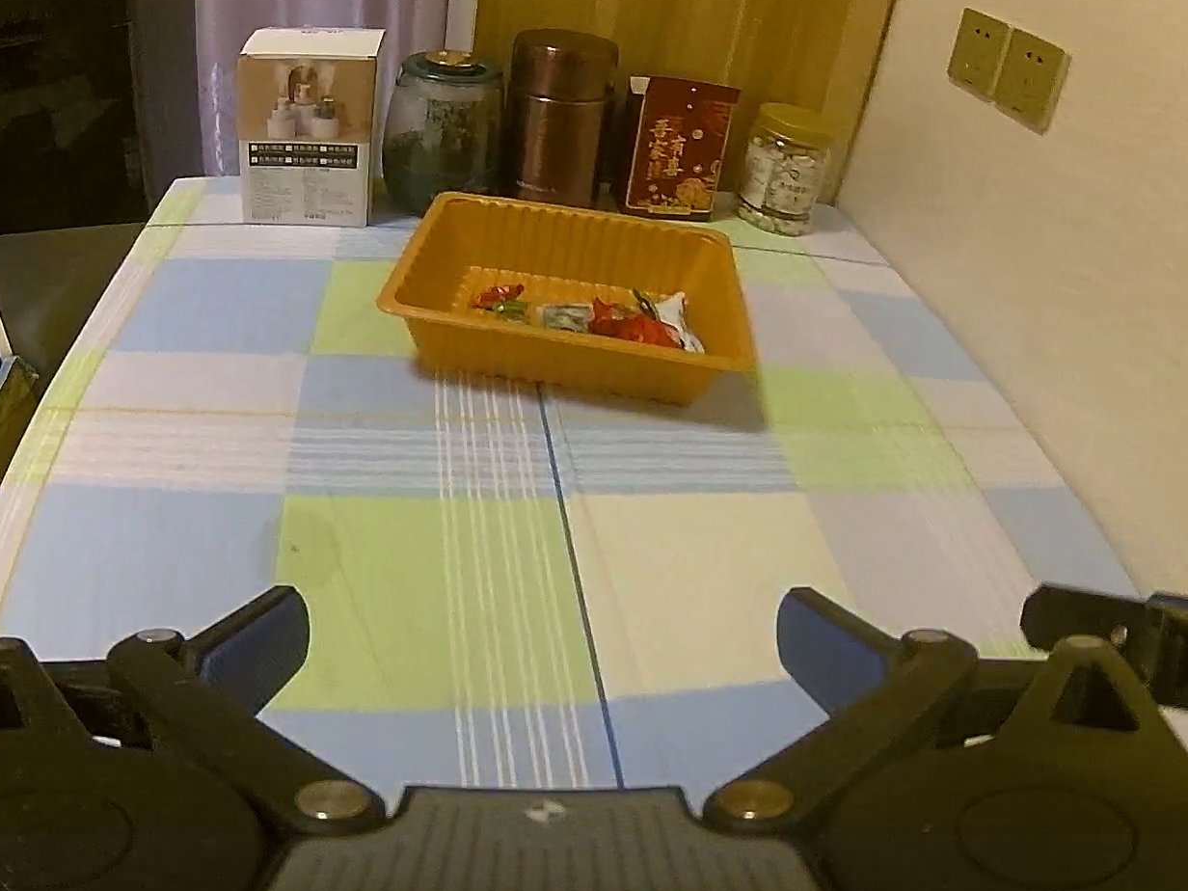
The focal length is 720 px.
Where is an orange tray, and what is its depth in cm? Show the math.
Pixel: (409, 289)
Edges: (391, 274), (750, 329)
Size in pixels = sqrt((750 - 391)^2 + (329 - 274)^2) = 363 px
Real size ≈ 27.6 cm
Depth = focal length * real size / size in pixels = 720 * 27.6 / 363 = 54.7 cm
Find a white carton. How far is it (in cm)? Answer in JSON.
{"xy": [307, 127], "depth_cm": 62.7}
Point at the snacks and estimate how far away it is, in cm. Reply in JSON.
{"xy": [612, 315], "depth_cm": 57.4}
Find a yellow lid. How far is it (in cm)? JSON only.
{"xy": [796, 123], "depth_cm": 75.1}
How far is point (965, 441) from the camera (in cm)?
56.7
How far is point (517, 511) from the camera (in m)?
0.458
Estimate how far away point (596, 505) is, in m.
0.470
